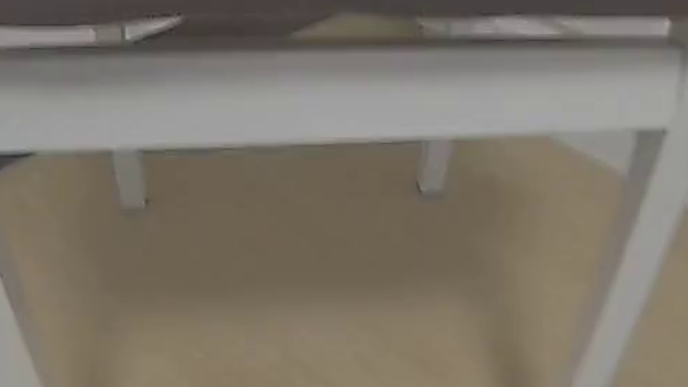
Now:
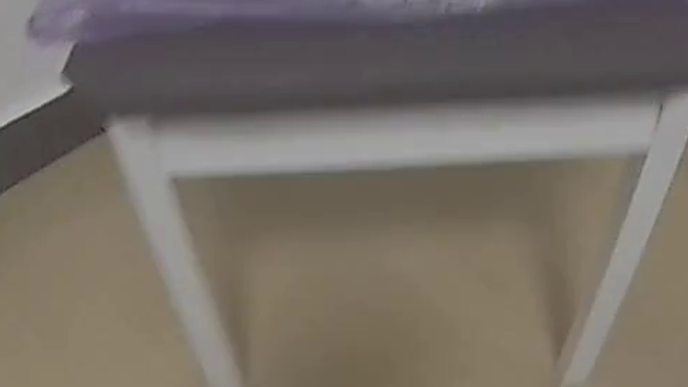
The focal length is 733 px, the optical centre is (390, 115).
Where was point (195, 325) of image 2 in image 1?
out of view
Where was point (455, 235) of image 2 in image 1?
[382, 313]
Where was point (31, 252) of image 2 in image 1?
out of view
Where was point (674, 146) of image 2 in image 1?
out of view
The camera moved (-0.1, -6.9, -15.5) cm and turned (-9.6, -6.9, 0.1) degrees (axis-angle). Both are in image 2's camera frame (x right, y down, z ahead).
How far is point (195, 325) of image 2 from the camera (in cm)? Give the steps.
Match in image 1: out of view, so can't triangulate
Estimated depth: about 56.2 cm
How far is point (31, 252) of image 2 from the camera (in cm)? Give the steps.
Match in image 1: out of view, so can't triangulate
Estimated depth: about 81.9 cm
